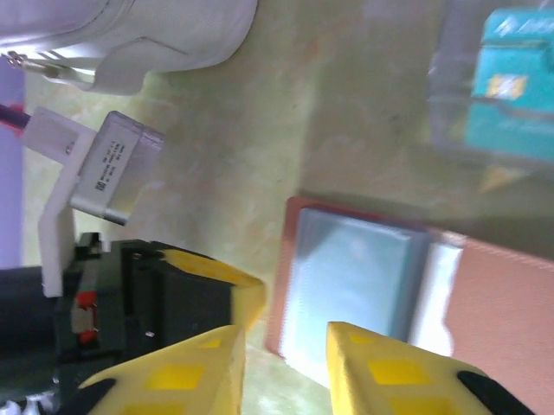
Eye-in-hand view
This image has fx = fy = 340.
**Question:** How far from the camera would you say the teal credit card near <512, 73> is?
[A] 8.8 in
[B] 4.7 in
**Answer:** [B] 4.7 in

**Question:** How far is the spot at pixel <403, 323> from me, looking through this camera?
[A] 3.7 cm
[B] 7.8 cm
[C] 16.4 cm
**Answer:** [C] 16.4 cm

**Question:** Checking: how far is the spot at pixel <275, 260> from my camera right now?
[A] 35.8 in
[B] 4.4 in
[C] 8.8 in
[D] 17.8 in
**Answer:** [C] 8.8 in

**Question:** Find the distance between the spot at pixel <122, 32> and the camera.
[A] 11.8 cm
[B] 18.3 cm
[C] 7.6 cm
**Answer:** [B] 18.3 cm

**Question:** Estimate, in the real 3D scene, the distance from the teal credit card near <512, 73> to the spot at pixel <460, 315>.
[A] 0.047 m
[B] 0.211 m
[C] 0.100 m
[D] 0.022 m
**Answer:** [C] 0.100 m

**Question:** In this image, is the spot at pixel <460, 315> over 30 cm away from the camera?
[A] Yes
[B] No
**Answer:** [B] No

